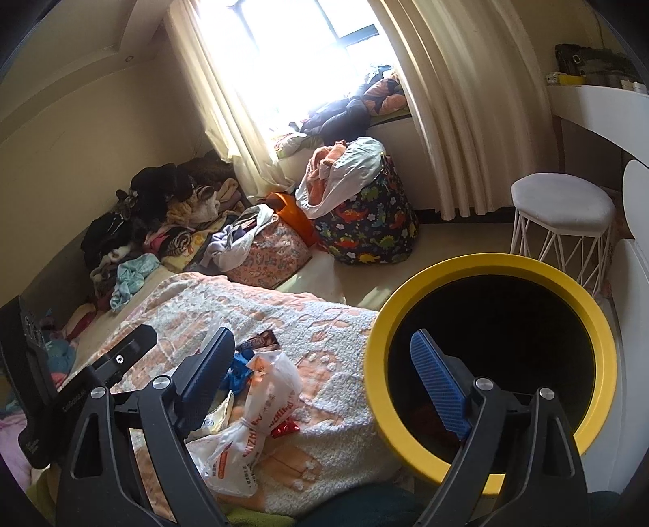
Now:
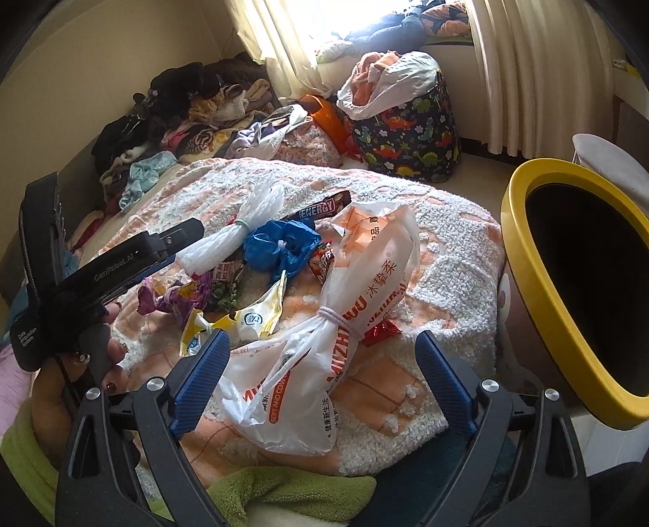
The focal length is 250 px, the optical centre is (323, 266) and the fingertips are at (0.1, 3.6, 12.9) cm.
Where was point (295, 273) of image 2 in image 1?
[239, 390]
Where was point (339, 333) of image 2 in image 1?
[250, 432]
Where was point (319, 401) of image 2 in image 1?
[241, 467]
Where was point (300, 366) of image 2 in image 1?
[230, 449]
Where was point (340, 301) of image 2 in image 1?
[249, 415]
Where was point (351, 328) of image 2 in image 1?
[257, 429]
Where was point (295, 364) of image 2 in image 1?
[226, 447]
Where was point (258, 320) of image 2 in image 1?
[211, 423]
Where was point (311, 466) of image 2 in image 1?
[248, 505]
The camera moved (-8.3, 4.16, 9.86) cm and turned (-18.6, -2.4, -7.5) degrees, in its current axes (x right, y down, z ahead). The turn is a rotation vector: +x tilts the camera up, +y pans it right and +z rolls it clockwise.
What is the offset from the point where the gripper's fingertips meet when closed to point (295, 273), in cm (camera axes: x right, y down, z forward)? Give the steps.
Same point in image 1: (239, 390)
Lens distortion: too large to triangulate
Depth by eye ≈ 20.8 cm
Right of the camera = (x - centre x) · depth / focal length = (295 - 323) · 20.8 / 250 = -2.3 cm
Down from the camera = (y - centre y) · depth / focal length = (273 - 266) · 20.8 / 250 = 0.6 cm
Offset = (right, down, depth) - fingertips = (-2.3, 0.6, 20.8) - (0.1, 3.6, 12.9) = (-2.4, -3.0, 7.9) cm
Is that point where the fingertips would close? no
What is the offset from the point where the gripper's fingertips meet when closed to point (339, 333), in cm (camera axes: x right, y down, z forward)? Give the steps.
Same point in image 1: (250, 432)
Lens distortion: too large to triangulate
Depth by eye ≈ 13.0 cm
Right of the camera = (x - centre x) · depth / focal length = (339 - 323) · 13.0 / 250 = 0.8 cm
Down from the camera = (y - centre y) · depth / focal length = (333 - 266) · 13.0 / 250 = 3.5 cm
Offset = (right, down, depth) - fingertips = (0.8, 3.5, 13.0) - (0.1, 3.6, 12.9) = (0.7, -0.1, 0.1) cm
Is that point where the fingertips would close? yes
